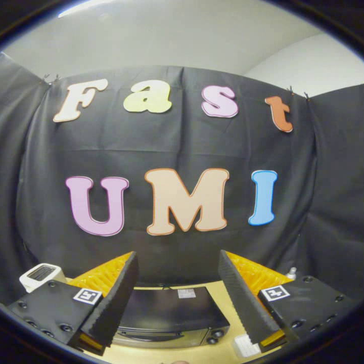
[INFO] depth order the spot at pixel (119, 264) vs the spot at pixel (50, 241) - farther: the spot at pixel (50, 241)
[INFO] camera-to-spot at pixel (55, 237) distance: 56.5 centimetres
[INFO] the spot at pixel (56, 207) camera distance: 58.5 centimetres
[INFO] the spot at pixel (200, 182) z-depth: 66.7 centimetres
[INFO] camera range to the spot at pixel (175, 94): 70.9 centimetres
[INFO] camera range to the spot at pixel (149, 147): 66.3 centimetres
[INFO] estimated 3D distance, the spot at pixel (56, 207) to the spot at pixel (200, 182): 66.0 centimetres
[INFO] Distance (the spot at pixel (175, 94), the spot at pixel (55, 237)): 97.9 centimetres
